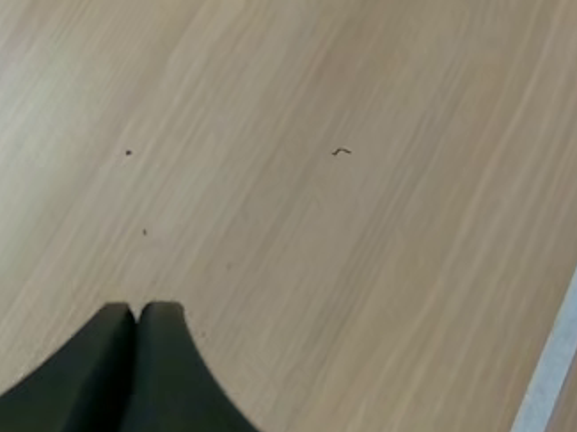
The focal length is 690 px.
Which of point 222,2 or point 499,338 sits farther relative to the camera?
point 222,2

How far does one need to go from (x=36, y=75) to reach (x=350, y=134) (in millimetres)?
199

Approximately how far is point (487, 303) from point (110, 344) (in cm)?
26.4

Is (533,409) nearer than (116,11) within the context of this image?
Yes

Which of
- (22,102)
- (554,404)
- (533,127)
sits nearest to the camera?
(554,404)

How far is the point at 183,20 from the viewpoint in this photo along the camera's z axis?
40.8 centimetres

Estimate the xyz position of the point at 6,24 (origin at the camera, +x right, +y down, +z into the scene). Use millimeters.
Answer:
(-185, -125, 428)

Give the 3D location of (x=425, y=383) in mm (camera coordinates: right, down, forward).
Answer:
(60, 74, 327)

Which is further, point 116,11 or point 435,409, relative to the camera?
point 116,11

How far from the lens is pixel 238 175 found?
37.2cm

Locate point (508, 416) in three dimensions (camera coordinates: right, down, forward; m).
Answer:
(0.094, 0.086, 0.319)

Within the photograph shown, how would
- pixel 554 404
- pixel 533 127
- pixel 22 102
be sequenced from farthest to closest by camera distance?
1. pixel 22 102
2. pixel 533 127
3. pixel 554 404

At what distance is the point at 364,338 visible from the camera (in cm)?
33.7

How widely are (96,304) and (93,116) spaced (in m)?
0.113

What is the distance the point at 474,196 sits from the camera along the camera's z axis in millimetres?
350

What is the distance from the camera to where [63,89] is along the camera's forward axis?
40.5 centimetres

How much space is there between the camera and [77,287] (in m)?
0.365

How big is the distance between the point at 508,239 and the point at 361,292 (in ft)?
0.242

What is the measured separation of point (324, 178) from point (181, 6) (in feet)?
0.476

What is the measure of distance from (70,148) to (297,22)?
152 millimetres

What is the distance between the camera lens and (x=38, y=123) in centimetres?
40.1

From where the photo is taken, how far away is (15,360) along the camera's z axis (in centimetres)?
35.6

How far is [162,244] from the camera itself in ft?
1.202
